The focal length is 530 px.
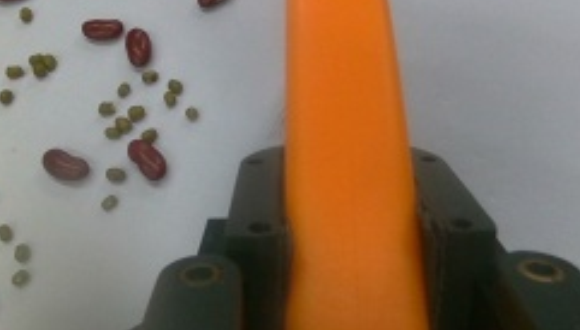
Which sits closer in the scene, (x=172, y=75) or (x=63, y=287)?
(x=63, y=287)

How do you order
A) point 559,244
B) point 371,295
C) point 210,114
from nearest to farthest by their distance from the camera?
point 371,295, point 559,244, point 210,114

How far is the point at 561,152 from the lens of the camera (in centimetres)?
16.4

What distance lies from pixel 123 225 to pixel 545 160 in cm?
13.2

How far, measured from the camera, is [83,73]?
18.4cm

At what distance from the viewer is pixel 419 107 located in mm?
173

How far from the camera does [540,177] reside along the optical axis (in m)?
0.16

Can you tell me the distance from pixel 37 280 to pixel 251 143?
0.08 metres

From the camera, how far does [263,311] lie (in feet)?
0.25

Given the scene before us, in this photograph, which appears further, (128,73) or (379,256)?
(128,73)

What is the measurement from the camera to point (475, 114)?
0.560 ft

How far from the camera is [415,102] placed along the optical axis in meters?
0.17

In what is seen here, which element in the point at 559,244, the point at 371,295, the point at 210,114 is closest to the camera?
the point at 371,295

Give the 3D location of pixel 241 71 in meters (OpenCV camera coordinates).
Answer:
(-0.017, -0.033, 0.181)

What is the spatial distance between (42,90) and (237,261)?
137 mm

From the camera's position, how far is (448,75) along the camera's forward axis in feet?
0.58

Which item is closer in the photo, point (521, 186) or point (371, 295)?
point (371, 295)

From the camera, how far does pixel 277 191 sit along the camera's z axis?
0.09m

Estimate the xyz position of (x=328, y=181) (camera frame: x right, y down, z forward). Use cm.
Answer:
(0.6, 0.3, 8.0)

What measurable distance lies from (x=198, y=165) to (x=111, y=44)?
0.06 meters

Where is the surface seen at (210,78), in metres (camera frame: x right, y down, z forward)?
(-0.027, -0.030, 0.181)

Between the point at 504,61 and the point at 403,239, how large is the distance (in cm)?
12.3
